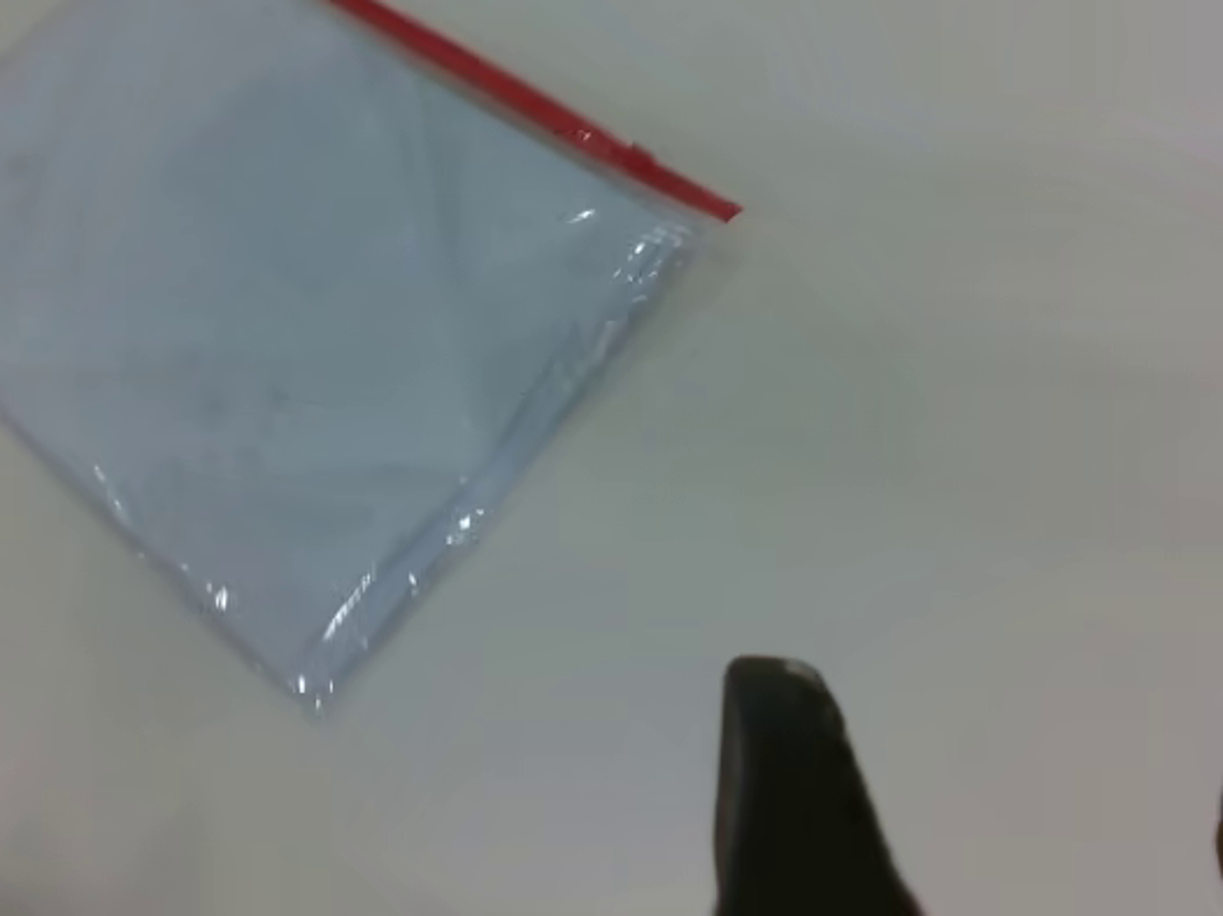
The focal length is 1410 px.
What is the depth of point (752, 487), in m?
0.487
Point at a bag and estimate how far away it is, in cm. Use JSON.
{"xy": [245, 291], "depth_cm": 55.0}
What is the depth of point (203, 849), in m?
0.464
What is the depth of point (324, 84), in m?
0.587
